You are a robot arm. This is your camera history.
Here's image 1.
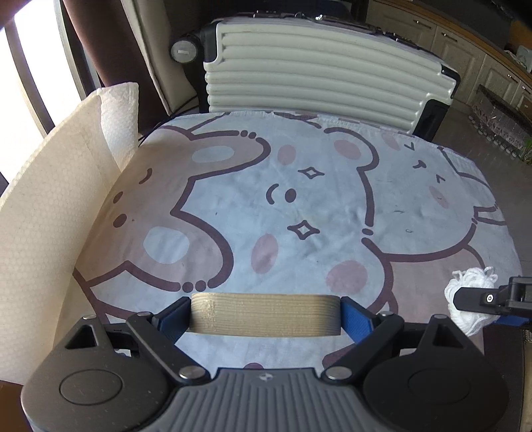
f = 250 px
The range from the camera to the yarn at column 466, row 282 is 149 mm.
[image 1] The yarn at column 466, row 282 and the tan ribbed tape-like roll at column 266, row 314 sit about 164 mm from each other.
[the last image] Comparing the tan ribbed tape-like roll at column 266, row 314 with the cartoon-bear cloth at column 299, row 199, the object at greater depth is the cartoon-bear cloth.
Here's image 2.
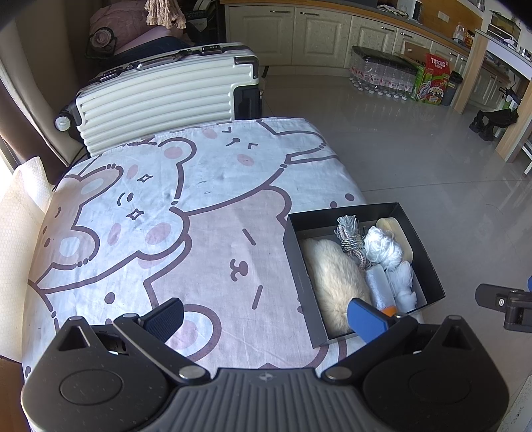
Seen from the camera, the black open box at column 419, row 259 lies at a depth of 329 mm.
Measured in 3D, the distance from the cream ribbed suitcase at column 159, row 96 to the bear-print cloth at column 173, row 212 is 305 mm.
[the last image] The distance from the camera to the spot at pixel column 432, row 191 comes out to 725 mm.
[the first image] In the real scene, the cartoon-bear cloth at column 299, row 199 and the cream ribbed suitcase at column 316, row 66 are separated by 243 mm, point to point.
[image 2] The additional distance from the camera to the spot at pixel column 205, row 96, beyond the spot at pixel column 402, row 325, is 430 mm.
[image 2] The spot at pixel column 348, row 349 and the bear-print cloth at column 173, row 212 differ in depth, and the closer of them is the spot at pixel column 348, row 349.
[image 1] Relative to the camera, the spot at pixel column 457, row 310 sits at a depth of 148 mm.
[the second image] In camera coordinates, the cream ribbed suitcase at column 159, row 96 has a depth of 470 mm.
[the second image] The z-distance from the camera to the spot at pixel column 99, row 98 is 410 mm.
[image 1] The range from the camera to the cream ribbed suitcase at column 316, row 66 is 332 mm.
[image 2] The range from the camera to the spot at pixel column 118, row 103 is 444 mm.
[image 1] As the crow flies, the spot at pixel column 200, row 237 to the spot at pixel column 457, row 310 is 272 mm.
